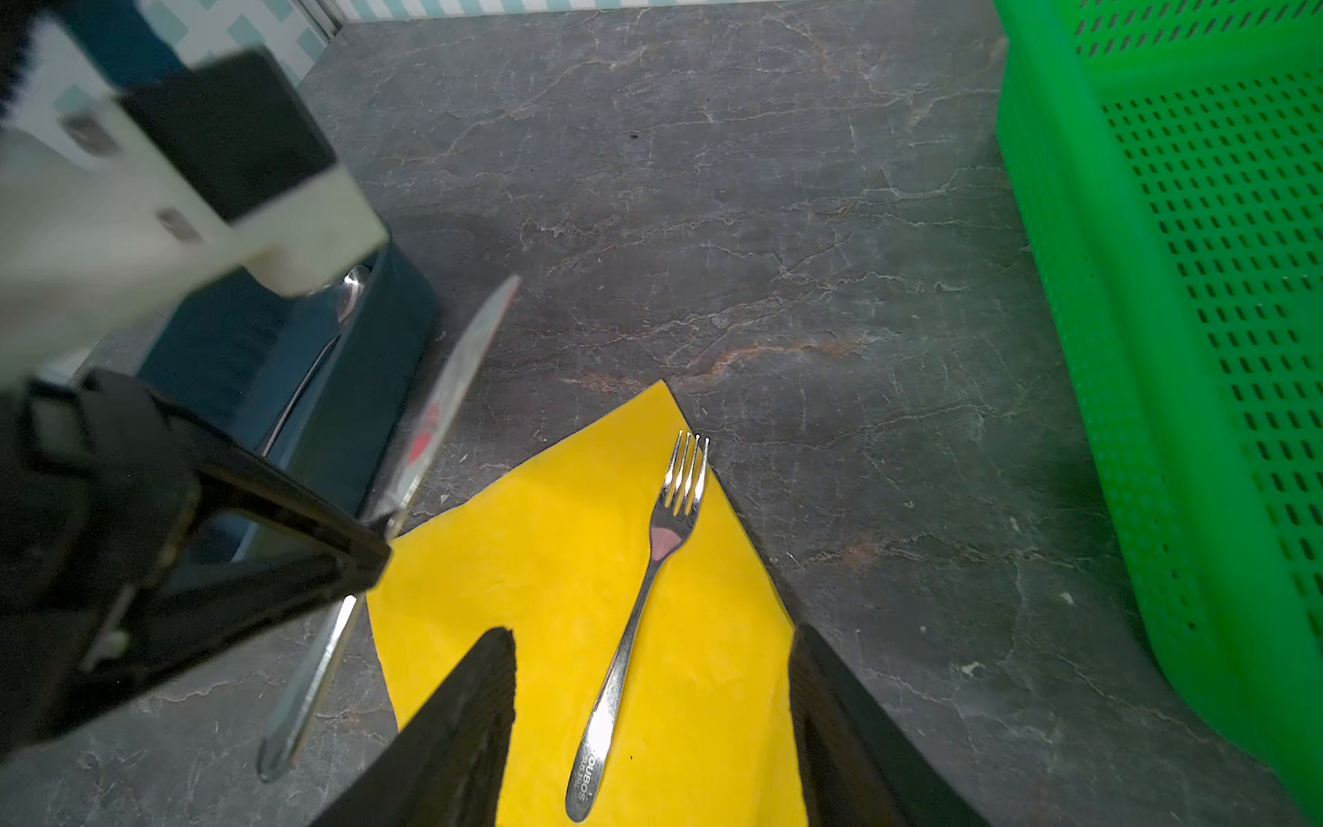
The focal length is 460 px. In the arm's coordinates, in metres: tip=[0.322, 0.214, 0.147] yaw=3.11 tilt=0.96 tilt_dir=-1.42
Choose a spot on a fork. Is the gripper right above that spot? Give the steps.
Fork: pixel (672, 521)
Going straight down, the gripper lands at: (721, 651)
Offset right in the picture: about -0.020 m
Offset up in the picture: about 0.056 m
Picture right, in the arm's axes = (cos(yaw), sin(yaw)) = (cos(3.11), sin(3.11)) = (-1.000, 0.032)
Picture up, in the arm's axes = (-sin(yaw), cos(yaw)) = (-0.032, -1.000)
Move = offset right * picture right + offset up * picture up = -0.020 * (-1.000, 0.032) + 0.056 * (-0.032, -1.000) = (0.018, -0.057) m
Target = tip + move = (0.322, 0.214) + (0.018, -0.057) = (0.340, 0.157) m
Distance to move = sqrt(0.018^2 + (-0.057)^2) = 0.060 m
Lined up (within 0.02 m)? 0.060 >= 0.02, so no
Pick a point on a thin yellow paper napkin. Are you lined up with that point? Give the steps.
Thin yellow paper napkin: pixel (530, 561)
Going straight down, the gripper lands at: (721, 651)
Offset right in the picture: about -0.098 m
Offset up in the picture: about 0.042 m
Picture right, in the arm's axes = (cos(yaw), sin(yaw)) = (cos(3.11), sin(3.11)) = (-1.000, 0.032)
Picture up, in the arm's axes = (-sin(yaw), cos(yaw)) = (-0.032, -1.000)
Move = offset right * picture right + offset up * picture up = -0.098 * (-1.000, 0.032) + 0.042 * (-0.032, -1.000) = (0.097, -0.045) m
Target = tip + move = (0.322, 0.214) + (0.097, -0.045) = (0.419, 0.169) m
Distance to move = sqrt(0.097^2 + (-0.045)^2) = 0.107 m
Lined up (within 0.02 m)? 0.107 >= 0.02, so no
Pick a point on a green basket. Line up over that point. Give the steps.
Green basket: pixel (1160, 122)
Going straight down, the gripper lands at: (721, 651)
Offset right in the picture: about 0.255 m
Offset up in the picture: about 0.233 m
Picture right, in the arm's axes = (cos(yaw), sin(yaw)) = (cos(3.11), sin(3.11)) = (-1.000, 0.032)
Picture up, in the arm's axes = (-sin(yaw), cos(yaw)) = (-0.032, -1.000)
Move = offset right * picture right + offset up * picture up = 0.255 * (-1.000, 0.032) + 0.233 * (-0.032, -1.000) = (-0.262, -0.225) m
Target = tip + move = (0.322, 0.214) + (-0.262, -0.225) = (0.060, -0.011) m
Distance to move = sqrt((-0.262)^2 + (-0.225)^2) = 0.345 m
Already lined up (within 0.02 m)? 0.345 >= 0.02, so no
